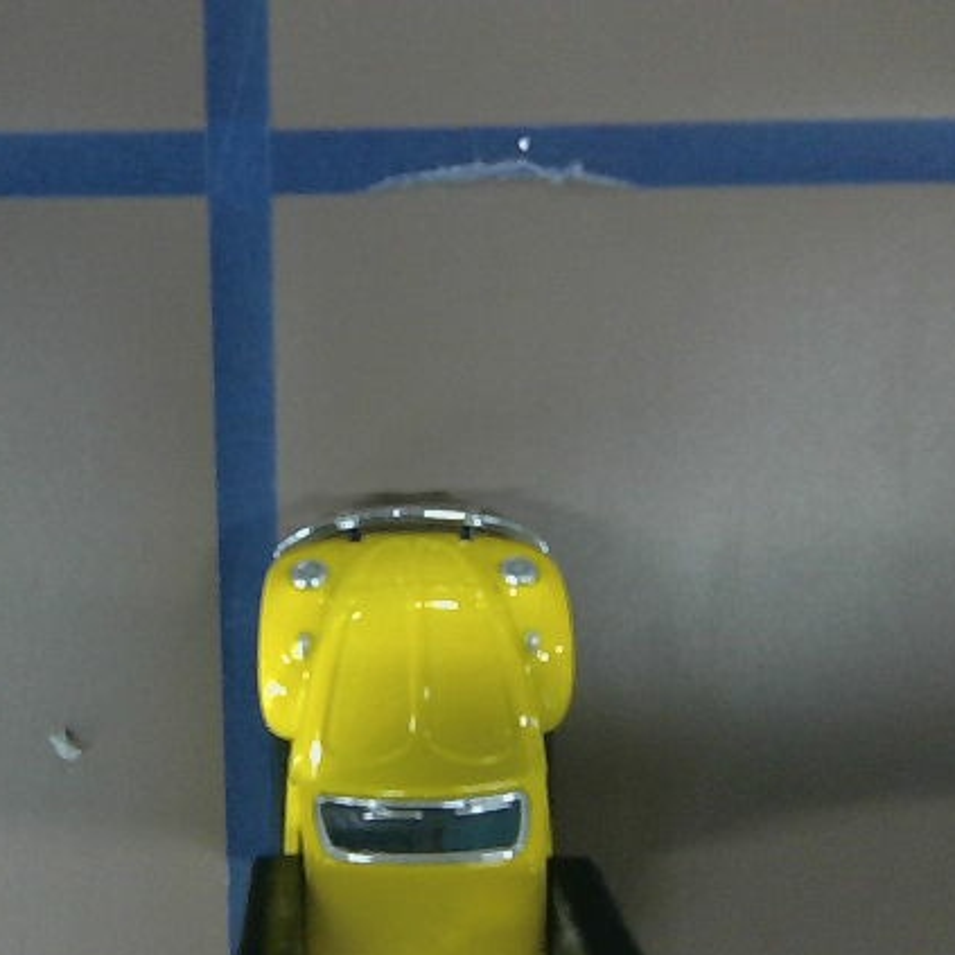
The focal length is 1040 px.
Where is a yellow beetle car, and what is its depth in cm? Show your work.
Pixel: (416, 633)
Opposite edges: (287, 794), (547, 794)
Size in pixels = 547 − 287 = 260 px
Actual size ≈ 3.7 cm
Depth = focal length × actual size ÷ size in pixels = 1040 × 3.7 ÷ 260 = 14.8 cm
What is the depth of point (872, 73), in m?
0.16
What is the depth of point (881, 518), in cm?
17.4
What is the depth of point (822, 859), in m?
0.18
